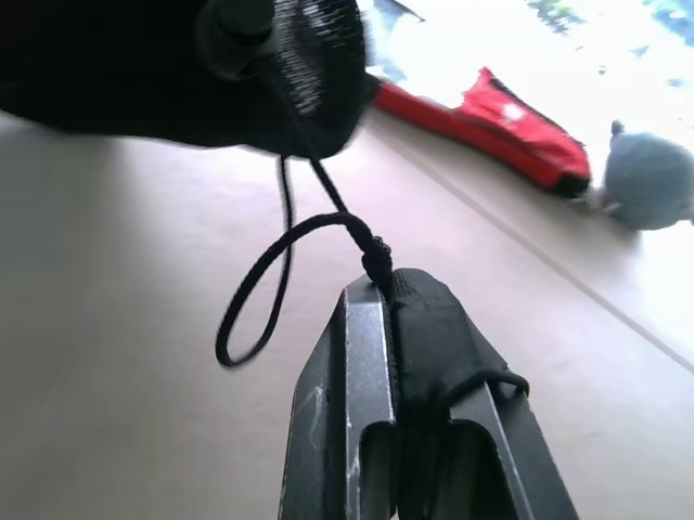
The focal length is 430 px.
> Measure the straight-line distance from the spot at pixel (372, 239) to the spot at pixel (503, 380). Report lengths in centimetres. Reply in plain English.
3.9 centimetres
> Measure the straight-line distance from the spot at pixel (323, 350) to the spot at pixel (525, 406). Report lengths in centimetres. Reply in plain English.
3.2 centimetres
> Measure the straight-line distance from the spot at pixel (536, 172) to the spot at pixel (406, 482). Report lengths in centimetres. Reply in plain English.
38.4 centimetres
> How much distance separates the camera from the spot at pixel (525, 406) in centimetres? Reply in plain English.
Roughly 6.2 centimetres.
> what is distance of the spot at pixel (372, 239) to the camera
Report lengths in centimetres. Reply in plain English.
Looks like 9.1 centimetres.
